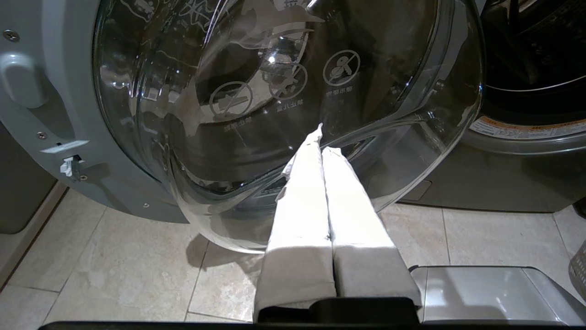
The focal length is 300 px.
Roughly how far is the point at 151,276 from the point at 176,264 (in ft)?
0.234

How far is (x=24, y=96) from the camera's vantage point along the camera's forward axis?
228 millimetres

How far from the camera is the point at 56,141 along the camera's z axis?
27.3 cm

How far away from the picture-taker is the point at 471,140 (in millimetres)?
684

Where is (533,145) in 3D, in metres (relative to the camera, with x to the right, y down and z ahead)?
(0.554, -0.052, 0.682)

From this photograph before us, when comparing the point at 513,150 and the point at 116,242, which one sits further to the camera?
the point at 116,242

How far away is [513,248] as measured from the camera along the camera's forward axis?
0.866m

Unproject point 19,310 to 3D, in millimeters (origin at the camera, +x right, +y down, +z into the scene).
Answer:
(-698, 365, 771)

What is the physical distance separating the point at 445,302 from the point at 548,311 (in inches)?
6.85

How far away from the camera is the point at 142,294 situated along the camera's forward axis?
790mm

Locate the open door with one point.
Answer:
(284, 106)

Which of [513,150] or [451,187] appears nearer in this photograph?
[513,150]

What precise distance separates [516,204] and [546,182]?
11.9cm

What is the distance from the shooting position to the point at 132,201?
1.232ft

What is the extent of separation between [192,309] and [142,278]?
166 mm

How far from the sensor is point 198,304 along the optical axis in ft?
2.552

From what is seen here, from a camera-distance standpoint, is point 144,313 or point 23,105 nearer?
point 23,105

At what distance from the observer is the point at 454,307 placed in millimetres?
537
